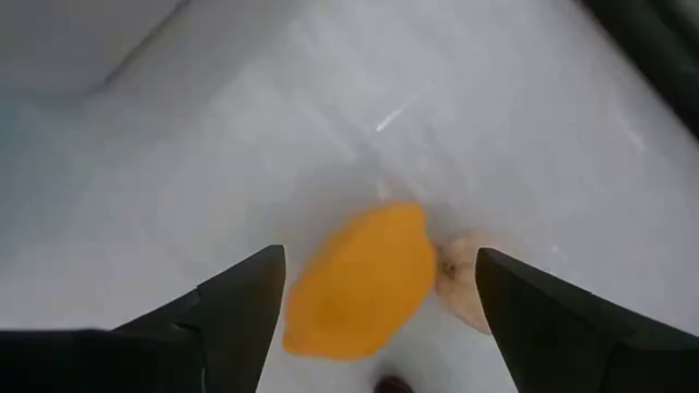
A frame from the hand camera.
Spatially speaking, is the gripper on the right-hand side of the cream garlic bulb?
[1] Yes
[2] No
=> 2
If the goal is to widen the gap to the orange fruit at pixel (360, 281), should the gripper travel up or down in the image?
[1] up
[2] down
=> 1
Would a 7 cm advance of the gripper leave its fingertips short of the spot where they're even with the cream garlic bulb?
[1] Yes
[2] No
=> 2
